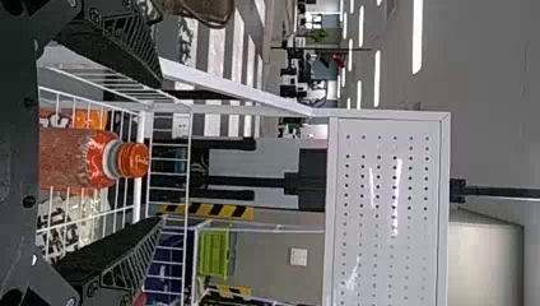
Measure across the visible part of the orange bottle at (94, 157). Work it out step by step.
Physical size ≈ 5.9 cm
Endpoints: (94, 130), (94, 189)
Size in the image = 189 - 130 = 59 px
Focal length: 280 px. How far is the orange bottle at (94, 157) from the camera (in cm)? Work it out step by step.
Distance = focal length × physical size / size in the image = 280 × 5.9 / 59 = 28.0 cm
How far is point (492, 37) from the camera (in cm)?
242.7
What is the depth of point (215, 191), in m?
1.710
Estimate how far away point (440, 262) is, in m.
0.445
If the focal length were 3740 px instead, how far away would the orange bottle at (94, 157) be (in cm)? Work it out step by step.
Distance = focal length × physical size / size in the image = 3740 × 5.9 / 59 = 374.0 cm
